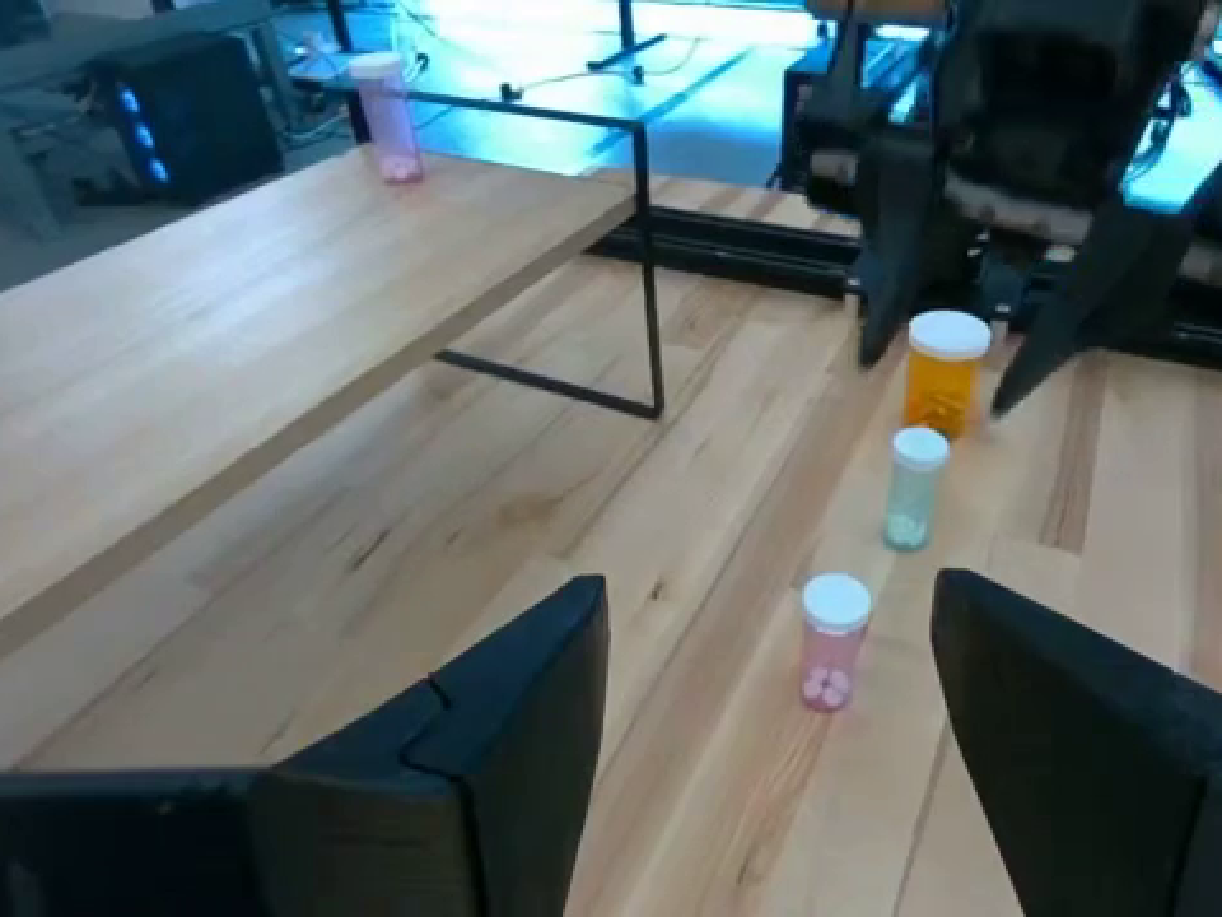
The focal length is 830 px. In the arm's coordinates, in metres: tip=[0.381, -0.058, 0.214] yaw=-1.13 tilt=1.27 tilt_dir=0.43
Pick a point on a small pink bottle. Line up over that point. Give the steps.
Small pink bottle: pixel (375, 67)
Spot straight below the gripper: below the image
Offset right in the image: about -0.173 m
Offset up in the image: about 0.383 m
Image right, in the arm's axes = (cos(yaw), sin(yaw)) = (cos(-1.13), sin(-1.13)) = (0.427, -0.904)
Image up, in the arm's axes = (-sin(yaw), cos(yaw)) = (0.904, 0.427)
Move = offset right * image right + offset up * image up = -0.173 * (0.427, -0.904) + 0.383 * (0.904, 0.427) = (0.272, 0.320) m
Target = tip + move = (0.381, -0.058) + (0.272, 0.320) = (0.653, 0.262) m
Distance to move = sqrt(0.272^2 + 0.320^2) = 0.420 m
Lined up before the move (within 0.02 m)? 0.420 >= 0.02, so no
